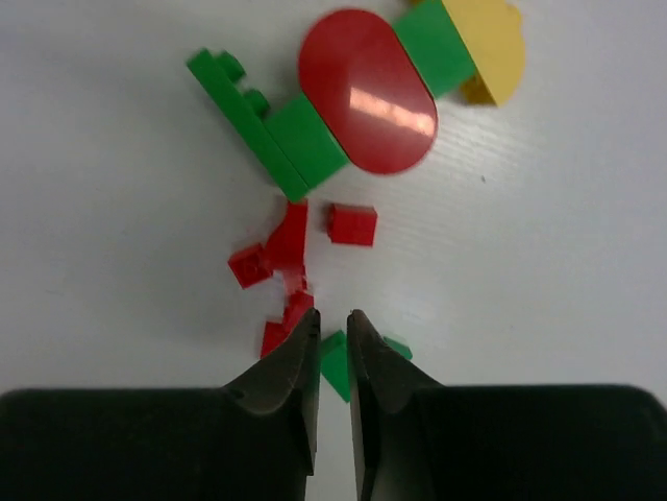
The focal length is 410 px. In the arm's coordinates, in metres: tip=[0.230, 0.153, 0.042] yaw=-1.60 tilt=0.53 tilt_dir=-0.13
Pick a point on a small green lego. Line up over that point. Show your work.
Small green lego: pixel (336, 360)
Spot straight below the gripper: (327, 263)
Gap right in the picture ≈ 0.003 m
Gap up in the picture ≈ -0.049 m
Picture right, in the arm's axes = (cos(yaw), sin(yaw)) = (cos(-1.60), sin(-1.60)) = (-0.029, -1.000)
Picture up, in the arm's axes = (-sin(yaw), cos(yaw)) = (1.000, -0.029)
Move = gap right · picture right + gap up · picture up = 0.003 · (-0.029, -1.000) + (-0.049) · (1.000, -0.029) = (-0.049, -0.002) m
Target = tip + move = (0.230, 0.153) + (-0.049, -0.002) = (0.181, 0.151) m
Distance to move = √((-0.049)² + (-0.002)²) = 0.049 m
Lined up before the move (within 0.02 m)? 0.049 ≥ 0.02, so no
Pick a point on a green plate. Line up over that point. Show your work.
Green plate: pixel (262, 125)
Spot straight below the gripper: (327, 263)
Gap right in the picture ≈ -0.024 m
Gap up in the picture ≈ 0.066 m
Picture right, in the arm's axes = (cos(yaw), sin(yaw)) = (cos(-1.60), sin(-1.60)) = (-0.029, -1.000)
Picture up, in the arm's axes = (-sin(yaw), cos(yaw)) = (1.000, -0.029)
Move = gap right · picture right + gap up · picture up = -0.024 · (-0.029, -1.000) + 0.066 · (1.000, -0.029) = (0.067, 0.022) m
Target = tip + move = (0.230, 0.153) + (0.067, 0.022) = (0.297, 0.175) m
Distance to move = √(0.067² + 0.022²) = 0.071 m
Lined up before the move (within 0.02 m)? 0.071 ≥ 0.02, so no
